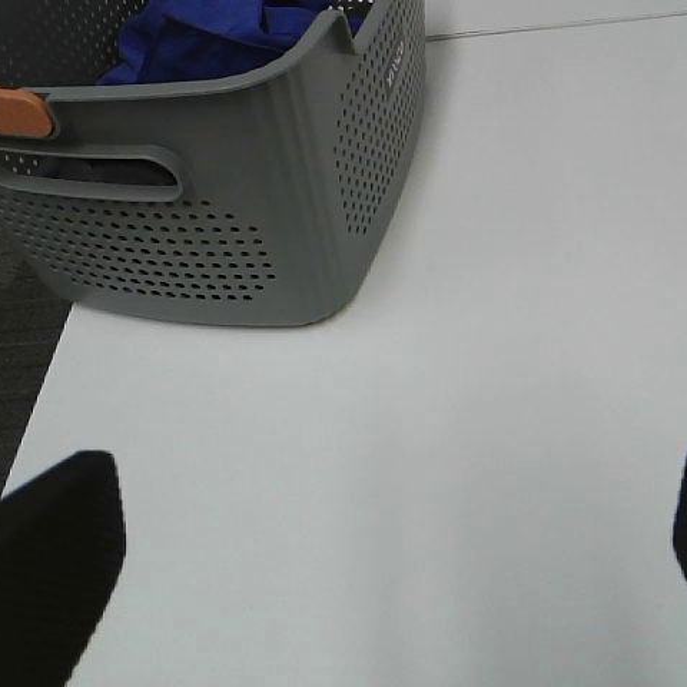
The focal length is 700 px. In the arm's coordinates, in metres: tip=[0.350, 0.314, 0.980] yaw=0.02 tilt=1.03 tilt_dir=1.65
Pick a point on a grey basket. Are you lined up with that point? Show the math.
Grey basket: at (203, 215)
Spot straight below the gripper: below the picture
Offset right in the picture: about -0.120 m
Offset up in the picture: about 0.234 m
Picture right, in the arm's axes = (cos(yaw), sin(yaw)) = (cos(0.02), sin(0.02)) = (1.000, 0.020)
Picture up, in the arm's axes = (-sin(yaw), cos(yaw)) = (-0.020, 1.000)
Move = offset right * picture right + offset up * picture up = -0.120 * (1.000, 0.020) + 0.234 * (-0.020, 1.000) = (-0.125, 0.232) m
New position = tip + move = (0.350, 0.314) + (-0.125, 0.232) = (0.225, 0.546) m
Distance to move = sqrt((-0.125)^2 + 0.232^2) = 0.264 m
Lined up (within 0.02 m)? 0.264 >= 0.02, so no
